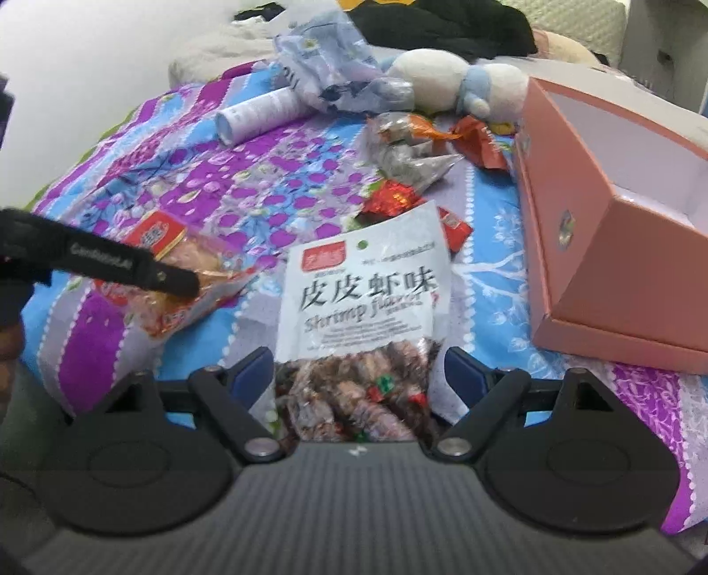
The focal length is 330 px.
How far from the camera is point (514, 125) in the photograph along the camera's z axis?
1.451ft

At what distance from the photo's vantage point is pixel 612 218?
4.82 inches

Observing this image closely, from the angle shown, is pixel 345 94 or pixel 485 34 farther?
pixel 485 34

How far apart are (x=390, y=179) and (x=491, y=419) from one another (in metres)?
0.307

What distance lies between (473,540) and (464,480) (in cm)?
1.3

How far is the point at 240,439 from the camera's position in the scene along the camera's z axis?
57 mm

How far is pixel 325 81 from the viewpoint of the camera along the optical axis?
1.301ft

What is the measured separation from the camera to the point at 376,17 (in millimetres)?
649

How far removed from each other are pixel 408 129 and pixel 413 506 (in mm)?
377

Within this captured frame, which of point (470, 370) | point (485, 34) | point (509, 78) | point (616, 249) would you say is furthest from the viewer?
point (485, 34)

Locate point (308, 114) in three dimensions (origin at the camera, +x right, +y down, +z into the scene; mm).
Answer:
(-83, -258, 486)

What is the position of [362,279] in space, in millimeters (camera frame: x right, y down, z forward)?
(2, 4, 213)

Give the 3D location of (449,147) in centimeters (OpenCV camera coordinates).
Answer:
(12.0, -16.7, 40.3)

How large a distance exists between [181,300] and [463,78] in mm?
466

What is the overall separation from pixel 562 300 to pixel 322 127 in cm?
40.4

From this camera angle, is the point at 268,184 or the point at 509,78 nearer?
the point at 268,184

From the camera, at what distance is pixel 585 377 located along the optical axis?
0.243 ft

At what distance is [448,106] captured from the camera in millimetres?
446

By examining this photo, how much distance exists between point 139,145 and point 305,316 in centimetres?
48.8

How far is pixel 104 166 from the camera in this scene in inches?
16.31

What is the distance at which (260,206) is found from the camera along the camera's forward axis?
12.26 inches

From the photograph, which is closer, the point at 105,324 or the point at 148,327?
the point at 148,327

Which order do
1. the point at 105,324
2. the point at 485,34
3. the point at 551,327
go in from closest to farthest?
1. the point at 551,327
2. the point at 105,324
3. the point at 485,34
